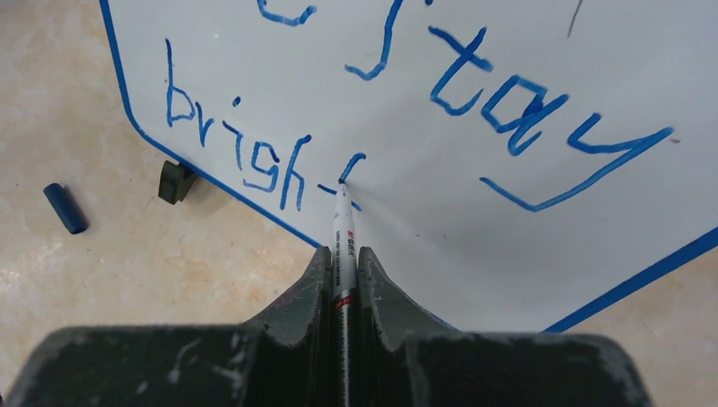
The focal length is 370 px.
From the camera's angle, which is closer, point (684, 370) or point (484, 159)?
point (484, 159)

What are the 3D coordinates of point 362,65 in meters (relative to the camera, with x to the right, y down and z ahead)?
(0.002, -0.058, 0.151)

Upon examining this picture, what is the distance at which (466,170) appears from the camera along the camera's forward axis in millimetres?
158

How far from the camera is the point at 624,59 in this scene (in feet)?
0.362

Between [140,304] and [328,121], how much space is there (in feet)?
0.698

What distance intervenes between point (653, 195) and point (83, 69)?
0.388 meters

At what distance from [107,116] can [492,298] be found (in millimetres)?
316

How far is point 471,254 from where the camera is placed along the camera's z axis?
0.185 metres

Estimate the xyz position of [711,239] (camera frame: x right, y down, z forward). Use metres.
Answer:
(0.124, 0.012, 0.127)

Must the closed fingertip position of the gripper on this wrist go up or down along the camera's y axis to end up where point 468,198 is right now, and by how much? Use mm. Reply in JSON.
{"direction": "up", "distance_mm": 24}

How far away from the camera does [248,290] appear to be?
0.880 feet

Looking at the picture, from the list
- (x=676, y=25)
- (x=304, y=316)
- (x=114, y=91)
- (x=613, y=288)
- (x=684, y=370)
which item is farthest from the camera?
(x=114, y=91)

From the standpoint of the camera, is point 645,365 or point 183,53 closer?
point 183,53

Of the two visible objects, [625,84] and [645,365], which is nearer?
[625,84]

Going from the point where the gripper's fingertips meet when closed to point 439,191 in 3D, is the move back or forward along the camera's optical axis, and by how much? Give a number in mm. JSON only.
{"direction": "forward", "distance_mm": 22}

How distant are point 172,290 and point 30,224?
0.132 metres

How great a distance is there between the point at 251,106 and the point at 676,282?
0.972 ft

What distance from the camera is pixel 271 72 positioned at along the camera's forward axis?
0.570 ft

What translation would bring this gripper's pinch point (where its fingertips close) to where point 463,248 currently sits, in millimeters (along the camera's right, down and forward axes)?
(57, 1, 36)

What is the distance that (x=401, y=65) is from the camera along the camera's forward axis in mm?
143

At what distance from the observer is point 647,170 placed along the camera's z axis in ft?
0.409

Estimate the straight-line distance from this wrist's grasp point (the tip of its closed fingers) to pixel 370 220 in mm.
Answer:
58

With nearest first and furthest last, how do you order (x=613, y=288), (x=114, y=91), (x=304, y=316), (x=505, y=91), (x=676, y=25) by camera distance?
(x=304, y=316), (x=676, y=25), (x=505, y=91), (x=613, y=288), (x=114, y=91)

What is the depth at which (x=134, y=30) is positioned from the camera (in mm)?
198

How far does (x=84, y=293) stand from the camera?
278mm

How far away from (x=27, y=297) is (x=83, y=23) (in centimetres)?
22.6

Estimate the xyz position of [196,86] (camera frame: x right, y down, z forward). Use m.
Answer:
(-0.091, -0.067, 0.204)
